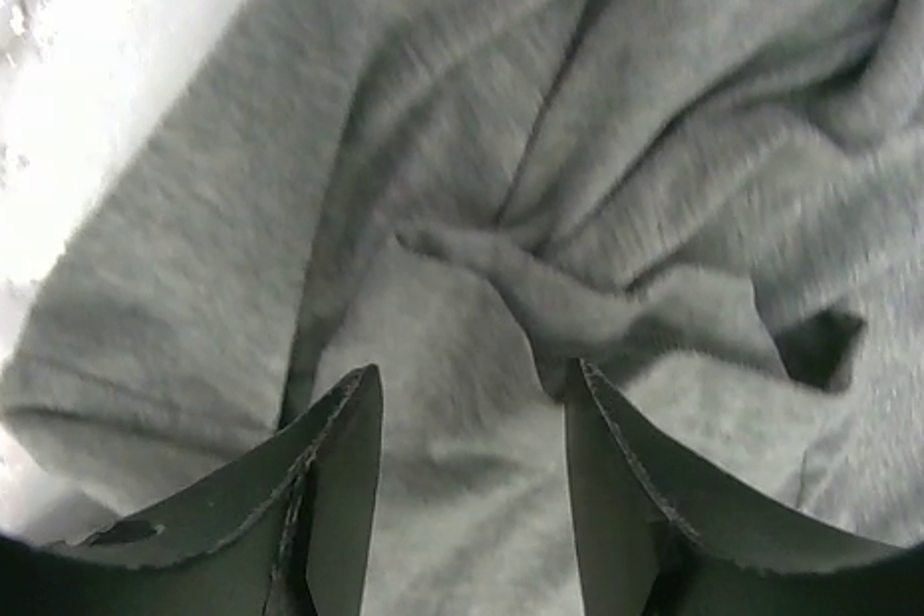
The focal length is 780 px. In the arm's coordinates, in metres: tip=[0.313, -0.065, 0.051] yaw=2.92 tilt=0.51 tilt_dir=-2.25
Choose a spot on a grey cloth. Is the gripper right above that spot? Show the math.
Grey cloth: at (597, 86)
Spot straight below the gripper: (439, 321)
Gap right in the image ≈ 0.035 m
Gap up in the image ≈ 0.051 m
Image right, in the arm's axes = (cos(yaw), sin(yaw)) = (cos(2.92), sin(2.92)) = (-0.976, 0.220)
Image up, in the arm's axes = (-sin(yaw), cos(yaw)) = (-0.220, -0.976)
Move = gap right × image right + gap up × image up = 0.035 × (-0.976, 0.220) + 0.051 × (-0.220, -0.976) = (-0.045, -0.042) m
New position = tip + move = (0.313, -0.065) + (-0.045, -0.042) = (0.268, -0.107) m
Length of the move = √((-0.045)² + (-0.042)²) = 0.062 m
Lined up (within 0.02 m)? 0.062 ≥ 0.02, so no
